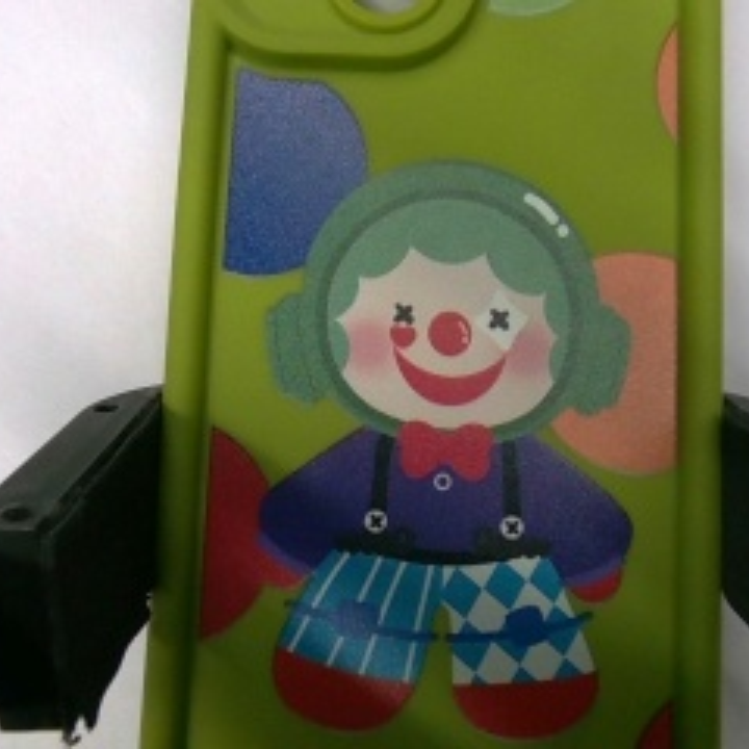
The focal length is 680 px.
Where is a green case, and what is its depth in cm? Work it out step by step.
Location: (444, 391)
Edges: (166, 374), (719, 374)
Apparent size = 719 - 166 = 553 px
Physical size ≈ 6.5 cm
Depth = focal length · physical size / apparent size = 680 · 6.5 / 553 = 8.0 cm
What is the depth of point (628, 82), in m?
0.082
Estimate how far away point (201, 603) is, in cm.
7.8
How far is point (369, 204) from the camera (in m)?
0.082
